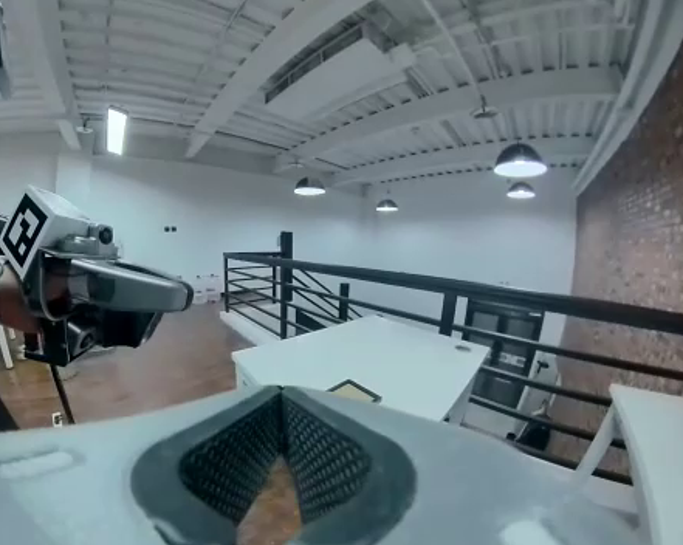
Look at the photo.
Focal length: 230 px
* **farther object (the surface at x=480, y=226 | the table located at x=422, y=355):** the surface at x=480, y=226
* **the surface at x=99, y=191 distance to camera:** 227 cm
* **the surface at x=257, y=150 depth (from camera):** 414 cm
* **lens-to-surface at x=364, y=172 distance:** 529 cm
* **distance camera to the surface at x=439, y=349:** 89 cm
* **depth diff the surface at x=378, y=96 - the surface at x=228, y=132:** -51 cm
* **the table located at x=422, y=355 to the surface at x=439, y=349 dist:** 10 cm
